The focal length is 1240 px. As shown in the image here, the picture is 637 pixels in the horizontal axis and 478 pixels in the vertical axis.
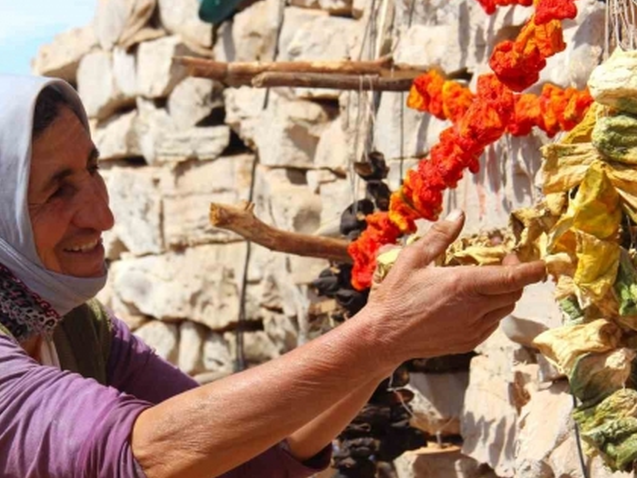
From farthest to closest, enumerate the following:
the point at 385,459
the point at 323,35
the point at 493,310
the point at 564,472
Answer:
the point at 323,35
the point at 385,459
the point at 564,472
the point at 493,310

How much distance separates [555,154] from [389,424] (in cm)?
191

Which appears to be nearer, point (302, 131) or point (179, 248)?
point (302, 131)

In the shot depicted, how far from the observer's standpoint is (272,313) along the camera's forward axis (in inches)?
221

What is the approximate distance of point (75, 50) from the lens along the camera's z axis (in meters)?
7.70

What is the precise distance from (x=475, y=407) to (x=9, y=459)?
2293 millimetres

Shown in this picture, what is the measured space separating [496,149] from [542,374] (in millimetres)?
663

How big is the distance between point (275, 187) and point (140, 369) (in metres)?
3.08

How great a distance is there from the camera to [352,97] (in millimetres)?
4840

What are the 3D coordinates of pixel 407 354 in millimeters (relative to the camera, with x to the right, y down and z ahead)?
(123, 159, 1710)

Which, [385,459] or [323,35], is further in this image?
[323,35]

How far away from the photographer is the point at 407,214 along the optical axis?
3451mm

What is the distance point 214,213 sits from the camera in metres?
3.70

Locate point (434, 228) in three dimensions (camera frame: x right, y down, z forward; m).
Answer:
(0.17, -0.02, 1.76)

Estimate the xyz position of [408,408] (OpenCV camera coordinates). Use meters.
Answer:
(0.29, 0.55, 3.97)

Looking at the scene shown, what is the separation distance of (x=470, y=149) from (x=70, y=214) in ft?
4.74

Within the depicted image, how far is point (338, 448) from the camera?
384 cm

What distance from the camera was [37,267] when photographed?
199 centimetres

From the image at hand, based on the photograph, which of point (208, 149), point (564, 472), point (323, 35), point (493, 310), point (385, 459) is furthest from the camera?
point (208, 149)

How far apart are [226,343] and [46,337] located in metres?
3.83

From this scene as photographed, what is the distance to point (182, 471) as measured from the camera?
1687 millimetres

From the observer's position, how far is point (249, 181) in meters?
5.88

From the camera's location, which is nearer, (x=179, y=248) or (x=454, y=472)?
(x=454, y=472)
